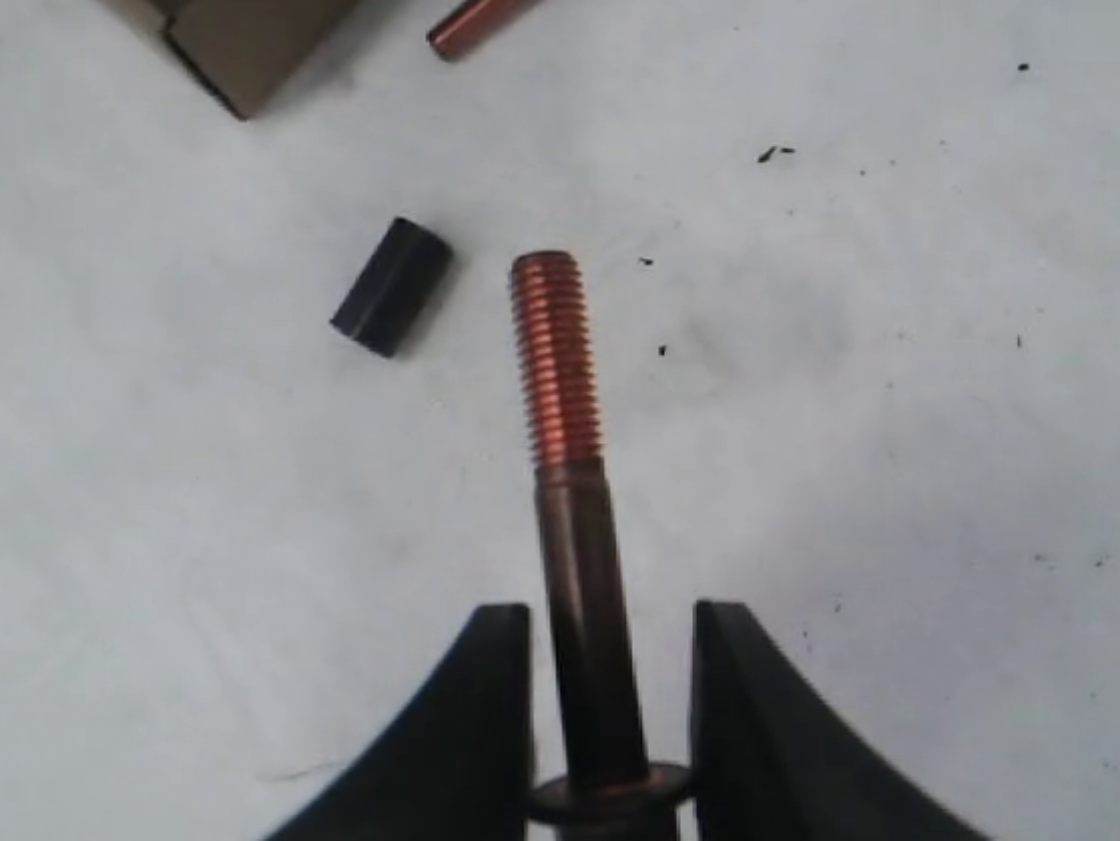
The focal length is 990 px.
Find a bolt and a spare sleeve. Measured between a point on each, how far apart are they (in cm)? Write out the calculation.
Bolt: pixel (563, 406), depth ≈ 11.8 cm
Spare sleeve: pixel (392, 284), depth ≈ 24.3 cm
Offset across the image ≈ 5.5 cm
Depth offset = 24.3 − 11.8 = 12.5 cm
Total distance = √(offset across the image² + depth offset²) = √(5.5² + 12.5²) = 13.7 cm
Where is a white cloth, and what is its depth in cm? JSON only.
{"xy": [960, 366], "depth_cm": 25.9}
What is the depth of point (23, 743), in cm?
24.7
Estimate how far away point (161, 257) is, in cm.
25.6
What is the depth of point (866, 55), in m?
0.264
